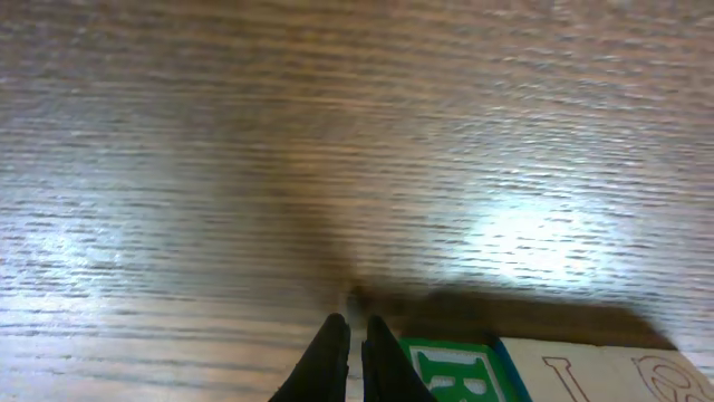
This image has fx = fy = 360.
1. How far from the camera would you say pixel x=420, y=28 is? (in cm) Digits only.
6.9
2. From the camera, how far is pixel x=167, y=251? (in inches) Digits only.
3.5
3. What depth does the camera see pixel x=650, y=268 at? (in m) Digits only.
0.096
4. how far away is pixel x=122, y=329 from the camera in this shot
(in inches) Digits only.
3.9
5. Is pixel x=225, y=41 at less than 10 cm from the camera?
Yes
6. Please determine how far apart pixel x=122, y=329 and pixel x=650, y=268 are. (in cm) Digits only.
14.5
